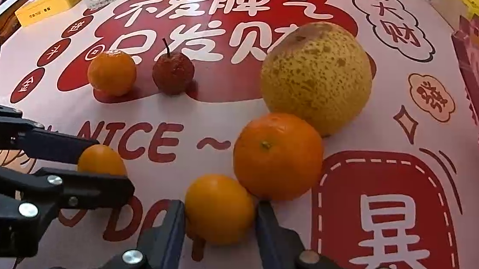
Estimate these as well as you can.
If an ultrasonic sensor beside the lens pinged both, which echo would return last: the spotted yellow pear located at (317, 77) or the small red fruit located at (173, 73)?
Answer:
the small red fruit
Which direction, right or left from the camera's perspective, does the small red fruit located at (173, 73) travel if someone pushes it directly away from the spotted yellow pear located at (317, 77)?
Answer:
left
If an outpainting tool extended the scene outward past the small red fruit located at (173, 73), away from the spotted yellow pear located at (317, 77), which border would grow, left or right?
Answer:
left
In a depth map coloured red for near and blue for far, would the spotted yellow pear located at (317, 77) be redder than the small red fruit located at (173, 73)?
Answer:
yes
